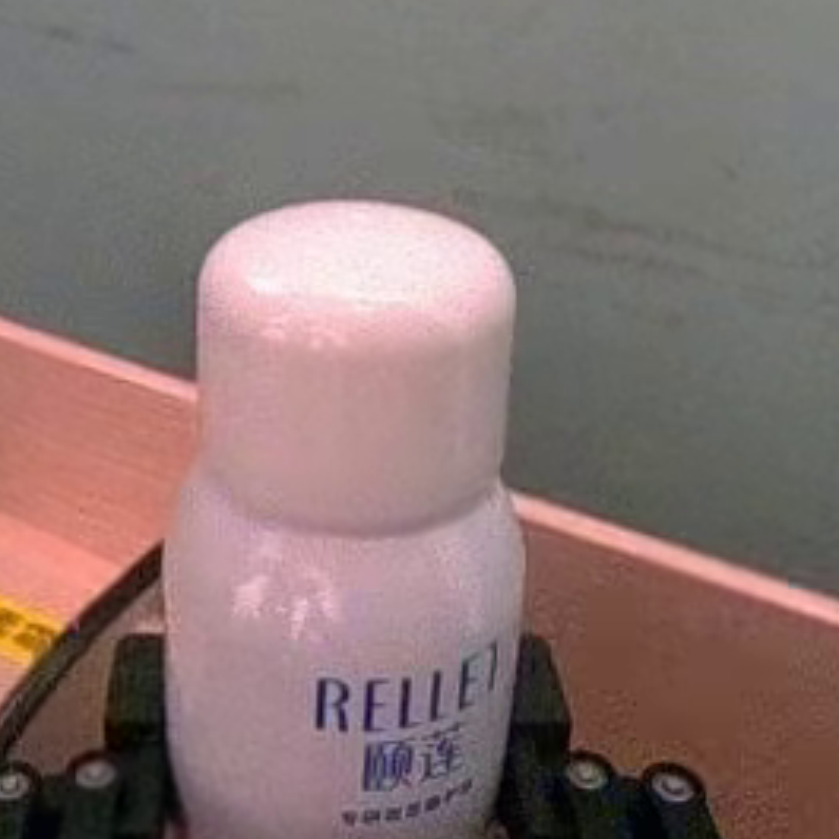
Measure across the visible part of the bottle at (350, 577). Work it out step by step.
Physical size ~ 3.8 cm
Endpoints: (166, 577), (520, 577)
Apparent size = 520 - 166 = 354 px
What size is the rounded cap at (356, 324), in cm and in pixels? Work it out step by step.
Physical size ~ 3.4 cm
Endpoints: (356, 204), (356, 530)
Apparent size = 530 - 204 = 326 px
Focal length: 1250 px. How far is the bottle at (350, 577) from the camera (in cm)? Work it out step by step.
Distance = focal length * physical size / apparent size = 1250 * 3.8 / 354 = 13.4 cm
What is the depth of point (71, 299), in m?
0.40
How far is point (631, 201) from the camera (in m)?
0.28
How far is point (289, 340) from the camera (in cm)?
11.6
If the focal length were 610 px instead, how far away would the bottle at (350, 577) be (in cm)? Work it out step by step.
Distance = focal length * physical size / apparent size = 610 * 3.8 / 354 = 6.5 cm
